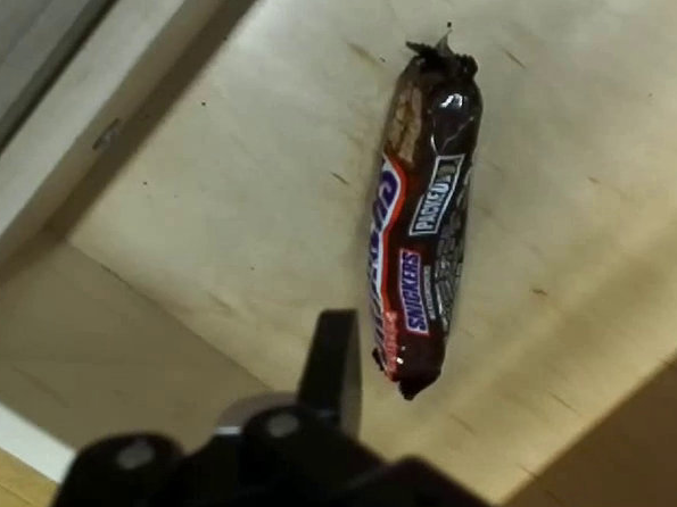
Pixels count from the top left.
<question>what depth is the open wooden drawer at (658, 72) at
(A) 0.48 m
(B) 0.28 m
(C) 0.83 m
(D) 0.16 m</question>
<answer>B</answer>
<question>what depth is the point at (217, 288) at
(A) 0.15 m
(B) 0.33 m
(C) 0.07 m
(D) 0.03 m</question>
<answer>B</answer>
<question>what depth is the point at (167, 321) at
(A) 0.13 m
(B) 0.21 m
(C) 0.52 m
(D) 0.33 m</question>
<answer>D</answer>
